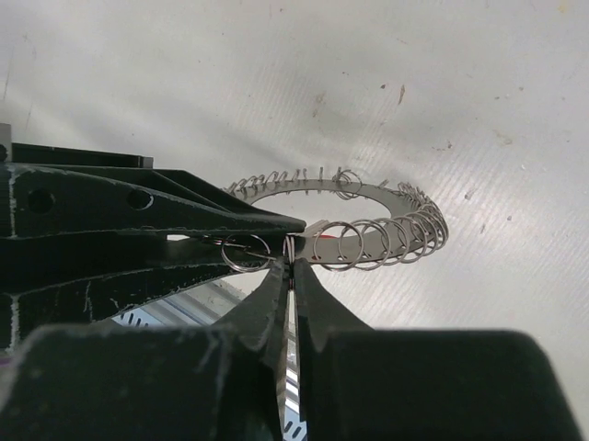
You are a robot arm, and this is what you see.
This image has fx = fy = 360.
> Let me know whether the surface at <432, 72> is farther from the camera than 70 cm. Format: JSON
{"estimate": false}
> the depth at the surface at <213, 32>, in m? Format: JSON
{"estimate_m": 0.325}
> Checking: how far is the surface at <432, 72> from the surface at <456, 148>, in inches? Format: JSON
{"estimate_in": 2.5}
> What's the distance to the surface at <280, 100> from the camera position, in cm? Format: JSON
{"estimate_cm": 31.8}
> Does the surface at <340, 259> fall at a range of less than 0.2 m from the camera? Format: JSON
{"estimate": true}
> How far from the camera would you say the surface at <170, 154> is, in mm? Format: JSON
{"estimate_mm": 361}
